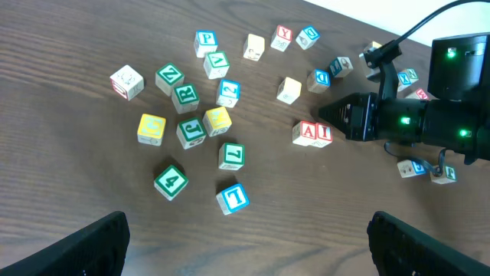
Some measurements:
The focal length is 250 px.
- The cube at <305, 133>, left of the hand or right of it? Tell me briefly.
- Right, no doubt.
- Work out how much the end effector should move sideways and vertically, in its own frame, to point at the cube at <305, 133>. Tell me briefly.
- Move the gripper 94 millimetres right and 95 millimetres down.
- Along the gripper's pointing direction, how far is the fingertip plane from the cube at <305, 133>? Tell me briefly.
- Roughly 291 millimetres.
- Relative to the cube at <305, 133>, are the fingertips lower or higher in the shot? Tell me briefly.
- In the shot, the fingertips appear lower than the cube at <305, 133>.
